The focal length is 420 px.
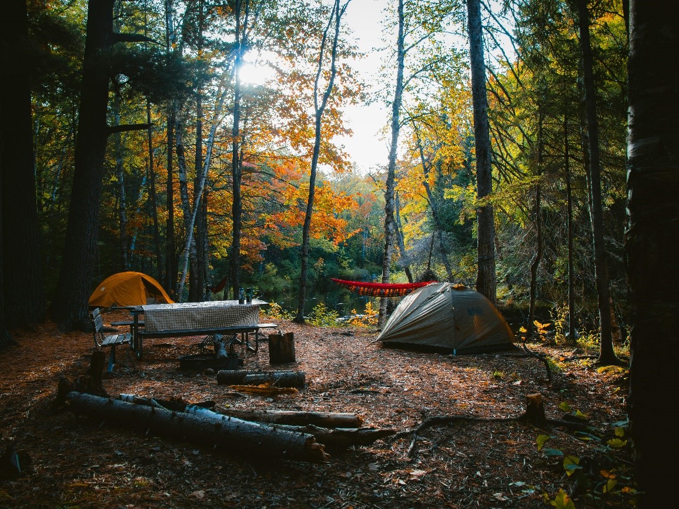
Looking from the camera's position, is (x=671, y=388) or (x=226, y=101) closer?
(x=671, y=388)

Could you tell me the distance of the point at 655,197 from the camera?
156 cm

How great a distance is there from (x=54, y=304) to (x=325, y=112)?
805 centimetres

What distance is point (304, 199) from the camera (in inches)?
518

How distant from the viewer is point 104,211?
15.1m

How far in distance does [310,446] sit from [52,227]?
13.7 meters

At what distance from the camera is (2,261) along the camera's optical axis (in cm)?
613

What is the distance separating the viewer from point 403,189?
1399 centimetres

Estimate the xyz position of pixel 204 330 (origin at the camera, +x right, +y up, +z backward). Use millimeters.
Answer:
(-1775, -998, -5475)

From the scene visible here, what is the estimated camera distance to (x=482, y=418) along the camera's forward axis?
3334 millimetres

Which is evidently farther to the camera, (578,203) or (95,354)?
(578,203)

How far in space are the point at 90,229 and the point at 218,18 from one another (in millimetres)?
7244

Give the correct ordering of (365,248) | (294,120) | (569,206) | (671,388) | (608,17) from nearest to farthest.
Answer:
(671,388), (569,206), (608,17), (294,120), (365,248)

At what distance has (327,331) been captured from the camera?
9576mm

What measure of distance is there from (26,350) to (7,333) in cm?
38

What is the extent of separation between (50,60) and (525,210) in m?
8.95

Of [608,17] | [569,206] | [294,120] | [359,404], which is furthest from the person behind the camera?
[294,120]

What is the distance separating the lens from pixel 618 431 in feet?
8.23

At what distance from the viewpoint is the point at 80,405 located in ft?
10.2

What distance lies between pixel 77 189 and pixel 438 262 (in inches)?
440

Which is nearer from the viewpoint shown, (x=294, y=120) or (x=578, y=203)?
(x=578, y=203)

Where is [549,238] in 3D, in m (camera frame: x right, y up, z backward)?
(4.25, 0.32, -8.51)

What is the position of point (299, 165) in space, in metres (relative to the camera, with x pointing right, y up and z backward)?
(-1.21, 2.69, -12.61)
